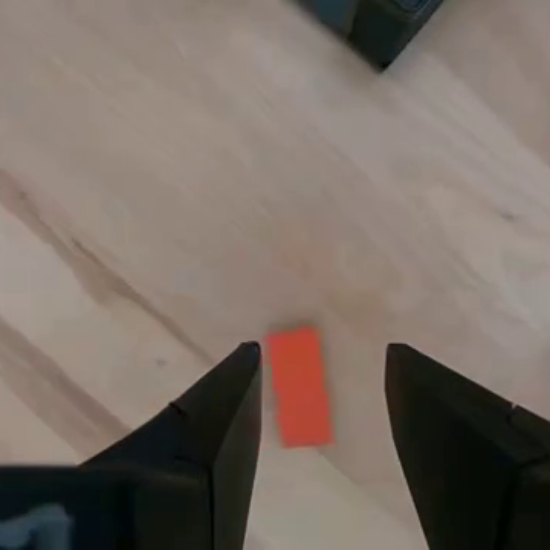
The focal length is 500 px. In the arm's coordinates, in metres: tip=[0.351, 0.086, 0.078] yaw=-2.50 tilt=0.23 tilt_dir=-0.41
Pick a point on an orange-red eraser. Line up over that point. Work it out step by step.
Orange-red eraser: at (298, 387)
Going straight down, the gripper lands at: (327, 291)
Error right in the picture ≈ -0.010 m
Error up in the picture ≈ -0.036 m
Picture right, in the arm's axes = (cos(yaw), sin(yaw)) = (cos(-2.50), sin(-2.50)) = (-0.801, -0.598)
Picture up, in the arm's axes = (-sin(yaw), cos(yaw)) = (0.598, -0.801)
Move = error right * picture right + error up * picture up = -0.010 * (-0.801, -0.598) + (-0.036) * (0.598, -0.801) = (-0.014, 0.035) m
Target = tip + move = (0.351, 0.086) + (-0.014, 0.035) = (0.337, 0.121) m
Distance to move = sqrt((-0.014)^2 + 0.035^2) = 0.038 m
Lined up already (within 0.02 m)? 0.038 >= 0.02, so no
